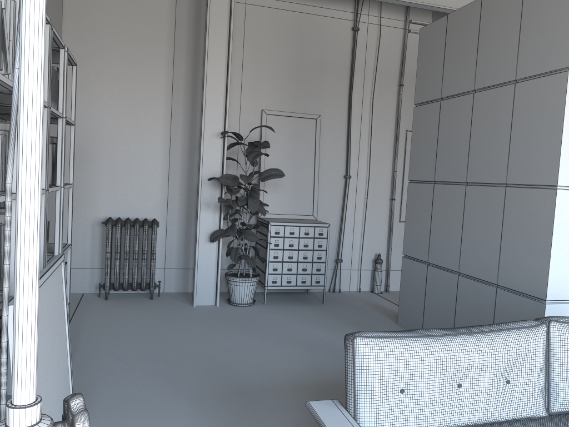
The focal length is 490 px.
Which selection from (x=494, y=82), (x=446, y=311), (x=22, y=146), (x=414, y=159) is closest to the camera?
(x=22, y=146)

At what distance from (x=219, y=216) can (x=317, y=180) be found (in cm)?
155

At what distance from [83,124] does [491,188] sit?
460cm

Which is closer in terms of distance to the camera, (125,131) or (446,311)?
(446,311)

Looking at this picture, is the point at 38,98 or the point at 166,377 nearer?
the point at 38,98

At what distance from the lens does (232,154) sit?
21.1 ft

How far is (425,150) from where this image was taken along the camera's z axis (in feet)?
16.7

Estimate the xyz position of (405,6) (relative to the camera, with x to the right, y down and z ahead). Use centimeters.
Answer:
(170, -291, 694)

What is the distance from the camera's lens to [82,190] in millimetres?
5980

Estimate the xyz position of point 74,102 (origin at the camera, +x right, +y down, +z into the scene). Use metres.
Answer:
(-1.45, -0.77, 3.40)

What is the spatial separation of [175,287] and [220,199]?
168 cm

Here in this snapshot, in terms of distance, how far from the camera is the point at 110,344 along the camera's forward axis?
435 centimetres

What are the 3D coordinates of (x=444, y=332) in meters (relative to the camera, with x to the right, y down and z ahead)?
(0.72, 0.54, 2.22)

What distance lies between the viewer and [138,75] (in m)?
6.05

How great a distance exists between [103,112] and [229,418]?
4219 mm

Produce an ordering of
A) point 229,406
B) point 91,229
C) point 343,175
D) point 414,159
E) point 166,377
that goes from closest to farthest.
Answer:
point 229,406 < point 166,377 < point 414,159 < point 91,229 < point 343,175

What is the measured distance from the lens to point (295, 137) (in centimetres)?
661

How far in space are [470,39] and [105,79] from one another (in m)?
4.13

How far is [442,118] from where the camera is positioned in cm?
483

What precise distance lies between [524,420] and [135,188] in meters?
5.03

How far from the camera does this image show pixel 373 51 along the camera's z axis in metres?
6.87

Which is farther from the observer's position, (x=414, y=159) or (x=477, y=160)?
(x=414, y=159)

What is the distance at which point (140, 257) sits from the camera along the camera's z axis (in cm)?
624
